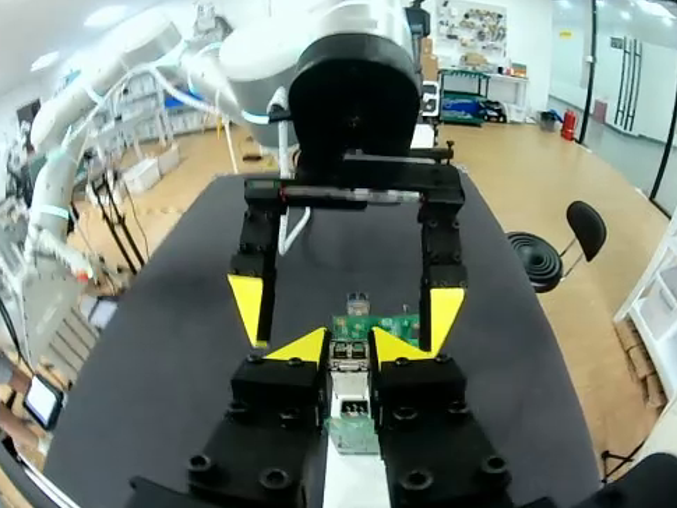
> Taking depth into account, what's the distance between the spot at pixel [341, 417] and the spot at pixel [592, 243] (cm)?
Roughly 105.7 cm.
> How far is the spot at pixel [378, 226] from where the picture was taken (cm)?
About 53.0 cm from the camera.
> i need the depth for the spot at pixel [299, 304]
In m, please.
The depth is 0.406 m.
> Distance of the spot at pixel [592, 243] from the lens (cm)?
About 73.7 cm.
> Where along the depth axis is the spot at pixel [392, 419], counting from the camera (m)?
Looks like 0.067 m.
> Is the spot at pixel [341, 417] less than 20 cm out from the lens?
yes
